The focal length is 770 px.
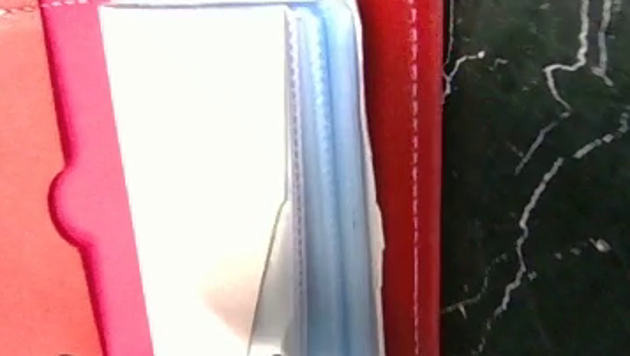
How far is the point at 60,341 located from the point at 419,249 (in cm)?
10.6

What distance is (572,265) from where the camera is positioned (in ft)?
0.426

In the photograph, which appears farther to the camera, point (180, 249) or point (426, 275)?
point (180, 249)

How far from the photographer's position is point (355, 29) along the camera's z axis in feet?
0.447

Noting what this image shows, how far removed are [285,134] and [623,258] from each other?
0.060m

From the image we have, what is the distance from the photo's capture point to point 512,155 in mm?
132

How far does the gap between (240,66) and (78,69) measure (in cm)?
4.9

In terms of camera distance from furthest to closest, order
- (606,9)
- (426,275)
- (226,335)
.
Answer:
(226,335) > (426,275) > (606,9)

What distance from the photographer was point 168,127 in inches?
6.34

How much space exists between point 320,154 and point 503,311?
43mm

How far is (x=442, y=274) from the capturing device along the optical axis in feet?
0.480

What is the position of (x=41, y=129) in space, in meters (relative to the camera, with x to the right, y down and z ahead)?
(-0.065, -0.012, 0.178)

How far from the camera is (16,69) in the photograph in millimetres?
175

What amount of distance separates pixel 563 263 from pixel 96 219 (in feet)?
0.352

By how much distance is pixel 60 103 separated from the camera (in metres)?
0.176

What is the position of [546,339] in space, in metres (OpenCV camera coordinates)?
(0.040, 0.028, 0.136)

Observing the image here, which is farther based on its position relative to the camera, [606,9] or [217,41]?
[217,41]

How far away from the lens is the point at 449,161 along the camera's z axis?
139 mm

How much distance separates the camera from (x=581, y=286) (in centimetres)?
13.0

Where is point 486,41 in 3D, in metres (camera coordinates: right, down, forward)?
(0.026, -0.021, 0.129)

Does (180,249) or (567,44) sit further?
(180,249)

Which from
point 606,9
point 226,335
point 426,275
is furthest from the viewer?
point 226,335

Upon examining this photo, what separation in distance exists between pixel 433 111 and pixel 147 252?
7.9cm
